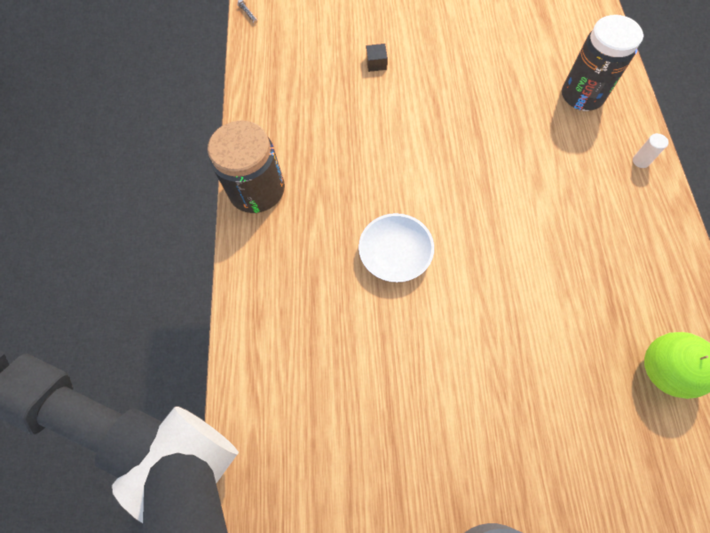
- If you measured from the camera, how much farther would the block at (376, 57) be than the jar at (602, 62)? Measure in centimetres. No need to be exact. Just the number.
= 11
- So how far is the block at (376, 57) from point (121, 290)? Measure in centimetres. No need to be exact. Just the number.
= 118
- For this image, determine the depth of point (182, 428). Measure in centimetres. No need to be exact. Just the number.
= 46
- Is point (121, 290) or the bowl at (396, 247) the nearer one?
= bowl at (396, 247)
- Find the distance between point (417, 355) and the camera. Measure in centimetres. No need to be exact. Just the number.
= 58
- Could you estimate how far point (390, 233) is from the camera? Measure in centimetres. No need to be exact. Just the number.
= 64
